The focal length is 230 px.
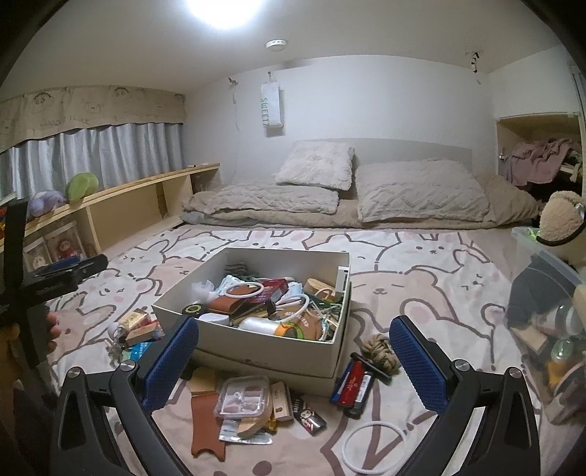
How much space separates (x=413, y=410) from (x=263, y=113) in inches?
57.29

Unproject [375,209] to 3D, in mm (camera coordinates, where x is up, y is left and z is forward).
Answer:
(187, -350, 931)

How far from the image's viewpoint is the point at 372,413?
239 millimetres

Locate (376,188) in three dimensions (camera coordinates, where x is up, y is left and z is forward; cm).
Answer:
(30.1, -38.2, 99.2)

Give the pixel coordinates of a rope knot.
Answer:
[381, 353]

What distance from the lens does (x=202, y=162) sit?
150.8 centimetres

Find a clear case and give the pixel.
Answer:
(243, 397)

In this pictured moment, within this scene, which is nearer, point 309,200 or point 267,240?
point 267,240

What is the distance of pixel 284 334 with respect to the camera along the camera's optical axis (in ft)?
0.963

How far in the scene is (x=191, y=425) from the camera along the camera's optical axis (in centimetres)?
22.6

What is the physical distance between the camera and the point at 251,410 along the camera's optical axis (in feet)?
0.762

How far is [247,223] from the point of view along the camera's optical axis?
1.087 metres

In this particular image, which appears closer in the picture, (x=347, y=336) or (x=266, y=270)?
(x=347, y=336)

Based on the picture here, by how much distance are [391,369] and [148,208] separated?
4.790 feet

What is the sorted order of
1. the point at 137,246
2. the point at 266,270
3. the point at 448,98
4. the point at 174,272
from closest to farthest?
the point at 266,270
the point at 174,272
the point at 137,246
the point at 448,98

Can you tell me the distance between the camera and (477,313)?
1.189 ft

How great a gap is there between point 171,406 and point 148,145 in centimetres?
150.8

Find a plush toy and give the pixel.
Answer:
[560,218]

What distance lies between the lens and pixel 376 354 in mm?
315

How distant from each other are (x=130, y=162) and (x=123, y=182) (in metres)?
0.138

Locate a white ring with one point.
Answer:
(373, 444)
